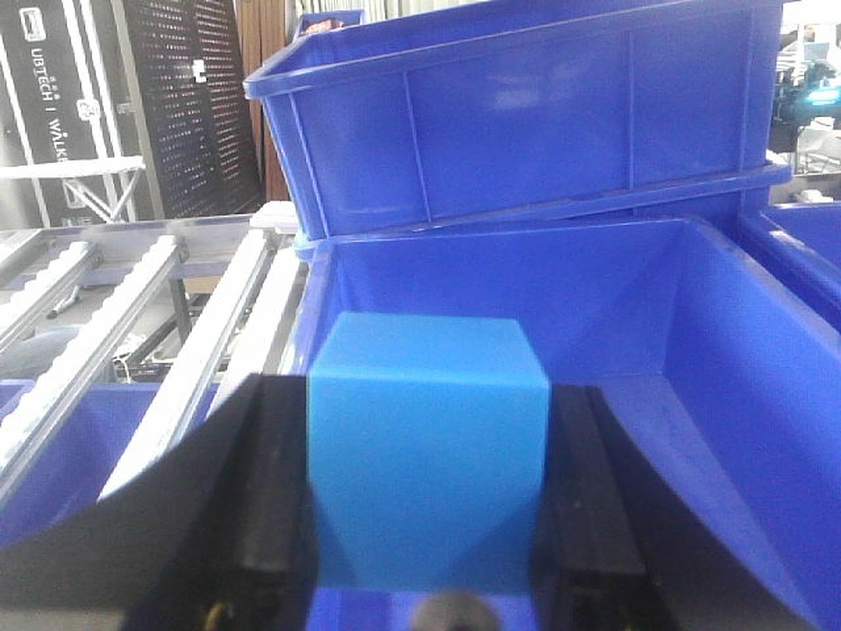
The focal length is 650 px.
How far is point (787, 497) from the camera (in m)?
0.440
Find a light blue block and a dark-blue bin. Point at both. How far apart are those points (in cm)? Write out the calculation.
Light blue block: at (430, 404), depth ~ 9.7 cm
Dark-blue bin: at (503, 105), depth ~ 56.4 cm
Gap across the image ~ 19.2 cm
Depth gap = 56.4 - 9.7 = 46.7 cm
Total distance = sqrt(gap across the image**2 + depth gap**2) = sqrt(19.2**2 + 46.7**2) = 50.5 cm
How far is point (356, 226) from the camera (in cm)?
61.1
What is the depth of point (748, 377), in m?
0.485
